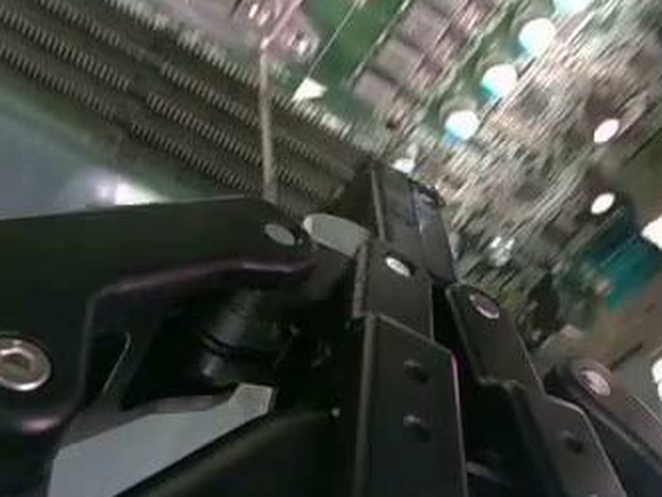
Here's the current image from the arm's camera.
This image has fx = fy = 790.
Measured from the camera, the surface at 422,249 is 5.3 in away.
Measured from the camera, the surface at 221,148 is 8.7 in away.
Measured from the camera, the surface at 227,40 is 7.9 in away.
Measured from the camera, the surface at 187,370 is 4.2 in away.
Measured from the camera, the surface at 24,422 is 2.6 in away.
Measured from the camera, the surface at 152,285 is 3.6 in away.
